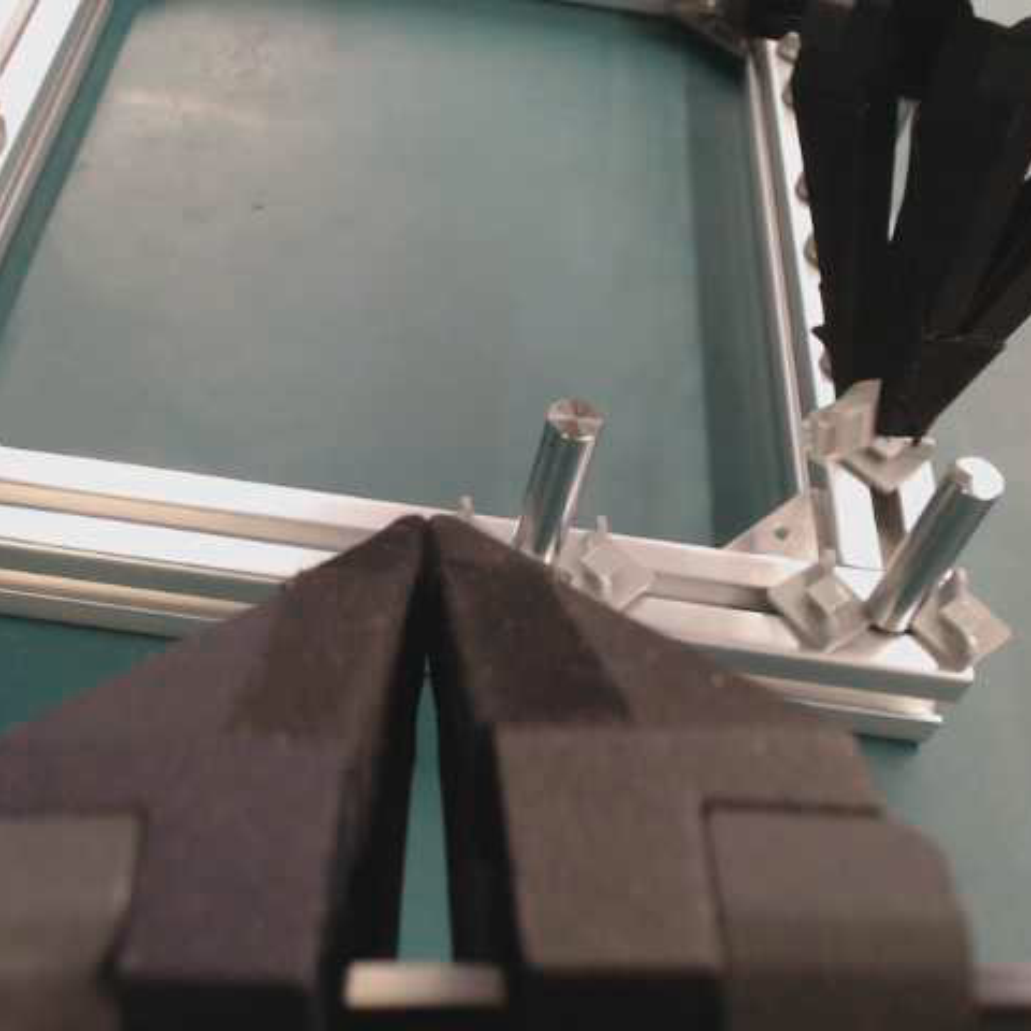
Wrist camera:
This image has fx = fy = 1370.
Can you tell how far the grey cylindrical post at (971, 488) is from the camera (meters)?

0.292 metres

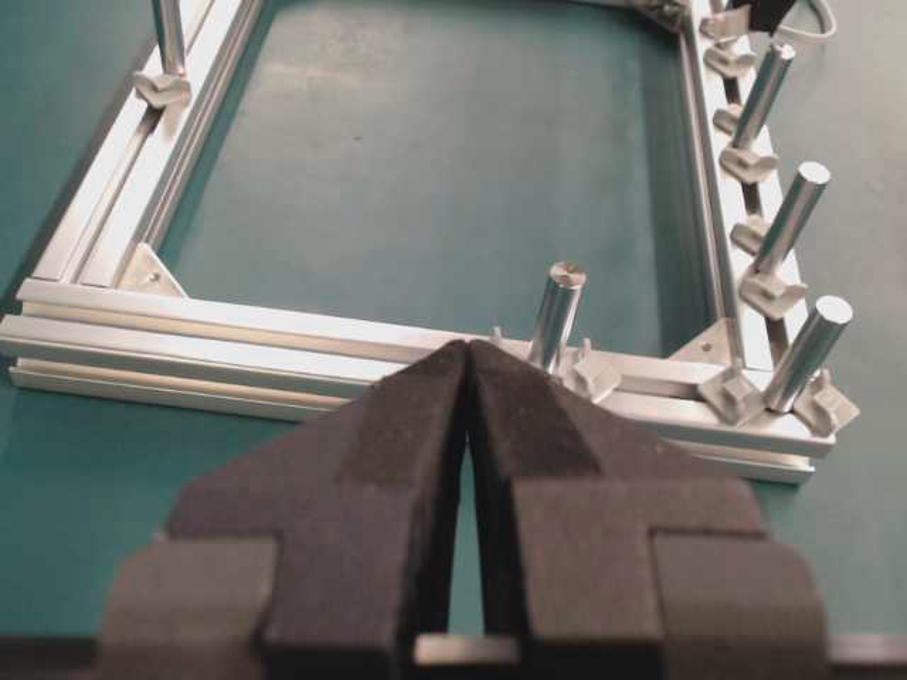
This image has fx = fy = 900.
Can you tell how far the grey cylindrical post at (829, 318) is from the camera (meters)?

0.292 metres

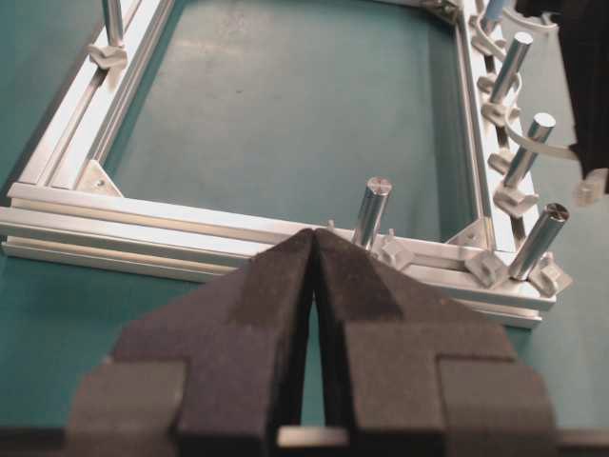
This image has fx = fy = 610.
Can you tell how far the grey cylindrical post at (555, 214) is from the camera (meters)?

0.294 metres

